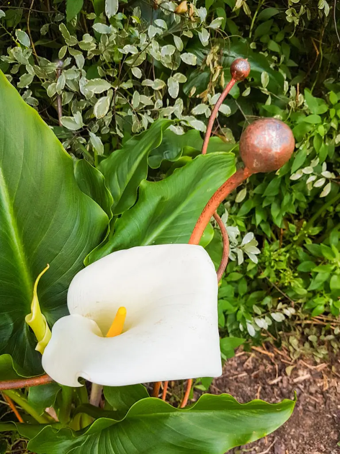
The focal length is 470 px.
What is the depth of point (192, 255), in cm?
39.8
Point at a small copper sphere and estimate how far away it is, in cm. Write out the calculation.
Pixel: (266, 145)
Endpoints: (245, 165), (287, 126)
Apparent size = √((287 − 245)² + (165 − 126)²) = 57 px
Real size ≈ 4.3 cm
Distance = focal length × real size / apparent size = 470 × 4.3 / 57 = 35.5 cm
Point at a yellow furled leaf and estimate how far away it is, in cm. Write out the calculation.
Pixel: (38, 319)
Endpoints: (41, 354), (48, 264)
Apparent size = √((48 − 41)² + (354 − 264)²) = 90 px
Real size ≈ 7.8 cm
Distance = focal length × real size / apparent size = 470 × 7.8 / 90 = 40.7 cm
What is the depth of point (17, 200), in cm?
44.9
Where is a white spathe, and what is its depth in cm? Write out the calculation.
Pixel: (149, 320)
Endpoints: (42, 360), (216, 287)
Apparent size = √((216 − 42)² + (360 − 287)²) = 189 px
Real size ≈ 15.2 cm
Distance = focal length × real size / apparent size = 470 × 15.2 / 189 = 37.8 cm
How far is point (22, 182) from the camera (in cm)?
44.4
